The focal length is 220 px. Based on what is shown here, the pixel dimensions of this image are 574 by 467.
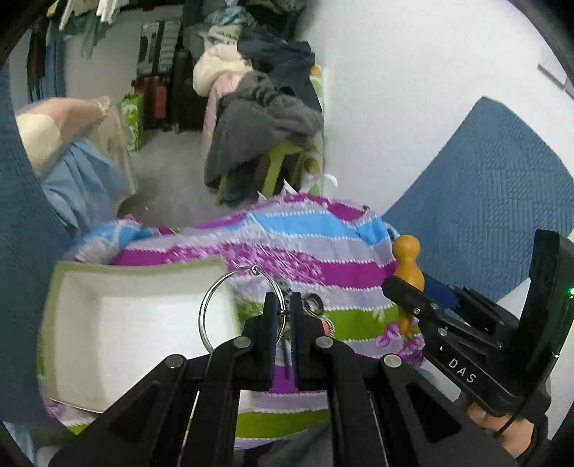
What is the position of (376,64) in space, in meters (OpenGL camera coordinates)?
(0.327, 0.613, -0.533)

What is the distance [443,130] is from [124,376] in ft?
2.575

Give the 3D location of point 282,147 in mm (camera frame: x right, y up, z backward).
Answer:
(1, 316, -700)

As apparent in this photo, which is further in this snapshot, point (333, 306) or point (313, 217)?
point (313, 217)

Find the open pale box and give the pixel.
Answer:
(86, 287)

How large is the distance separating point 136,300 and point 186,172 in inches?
39.72

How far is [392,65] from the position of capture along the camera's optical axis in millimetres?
473

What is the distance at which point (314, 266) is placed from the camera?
417mm

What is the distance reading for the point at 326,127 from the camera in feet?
2.891

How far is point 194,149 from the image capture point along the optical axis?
125.8 centimetres

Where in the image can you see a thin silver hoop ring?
[219, 295]

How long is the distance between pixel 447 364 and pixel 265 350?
96 mm

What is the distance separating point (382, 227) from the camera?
19.48 inches

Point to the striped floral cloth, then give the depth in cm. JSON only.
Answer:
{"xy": [323, 252], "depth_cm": 45.7}

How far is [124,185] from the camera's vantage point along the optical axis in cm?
51.6

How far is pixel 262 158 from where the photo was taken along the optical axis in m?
0.759

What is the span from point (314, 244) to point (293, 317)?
1.193ft

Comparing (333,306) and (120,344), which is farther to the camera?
(333,306)

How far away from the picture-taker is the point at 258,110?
0.642 meters

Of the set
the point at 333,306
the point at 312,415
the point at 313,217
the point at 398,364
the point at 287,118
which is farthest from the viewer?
the point at 287,118
